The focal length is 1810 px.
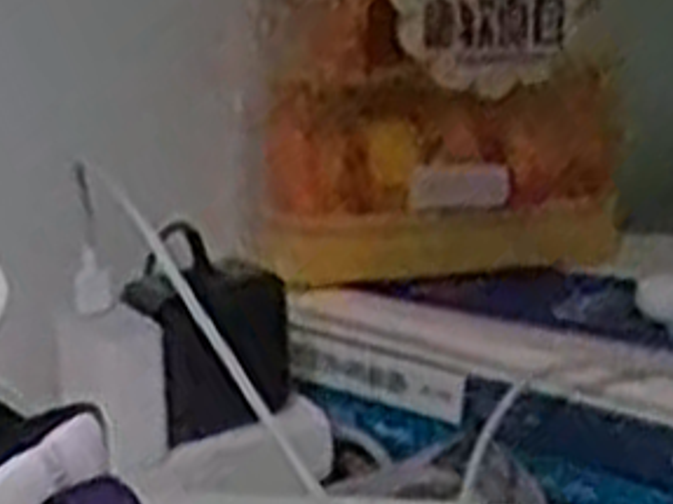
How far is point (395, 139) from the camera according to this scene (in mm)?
825

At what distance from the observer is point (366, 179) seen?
2.716 ft

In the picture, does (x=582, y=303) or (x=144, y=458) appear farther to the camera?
(x=582, y=303)

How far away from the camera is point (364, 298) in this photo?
81.9 centimetres

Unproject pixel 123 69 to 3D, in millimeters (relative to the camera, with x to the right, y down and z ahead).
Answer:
(-104, -89, 884)

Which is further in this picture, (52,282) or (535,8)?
(535,8)

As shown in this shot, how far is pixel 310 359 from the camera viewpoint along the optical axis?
0.817m

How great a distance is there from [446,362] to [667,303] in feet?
0.396

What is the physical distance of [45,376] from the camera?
0.722m

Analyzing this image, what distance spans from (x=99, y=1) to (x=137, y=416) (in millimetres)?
249

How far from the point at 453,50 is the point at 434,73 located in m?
0.014

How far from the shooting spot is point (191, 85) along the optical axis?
0.867m

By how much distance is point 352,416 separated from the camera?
2.636ft

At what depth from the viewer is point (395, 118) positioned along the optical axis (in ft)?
2.702

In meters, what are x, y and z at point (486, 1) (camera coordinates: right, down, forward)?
(0.067, -0.112, 0.817)

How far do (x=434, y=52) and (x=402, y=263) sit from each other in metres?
0.096

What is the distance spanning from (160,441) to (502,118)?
0.798 feet

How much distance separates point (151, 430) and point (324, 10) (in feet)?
0.717

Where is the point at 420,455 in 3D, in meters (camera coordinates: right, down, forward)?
(0.036, 0.087, 0.772)

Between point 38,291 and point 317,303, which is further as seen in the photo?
point 317,303

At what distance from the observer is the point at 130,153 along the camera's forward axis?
0.885m
